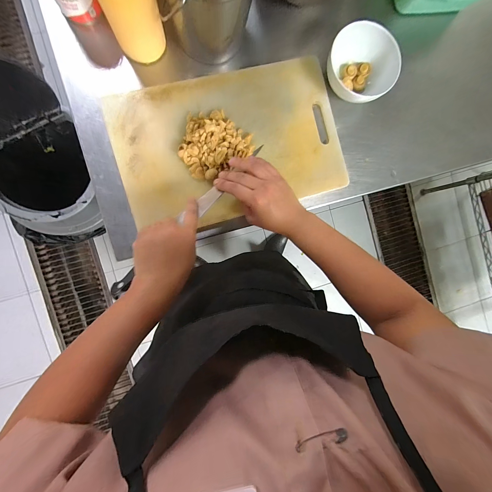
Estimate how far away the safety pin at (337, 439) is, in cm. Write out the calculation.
Opposite edges: (294, 447), (347, 434)
Physical span ≈ 3.6 cm
Span in the image = √((347 - 294)² + (447 - 434)²) = 55 px
Focal length ≈ 240 px
Depth = focal length · physical span / span in the image = 240 · 3.6 / 55 = 15.7 cm
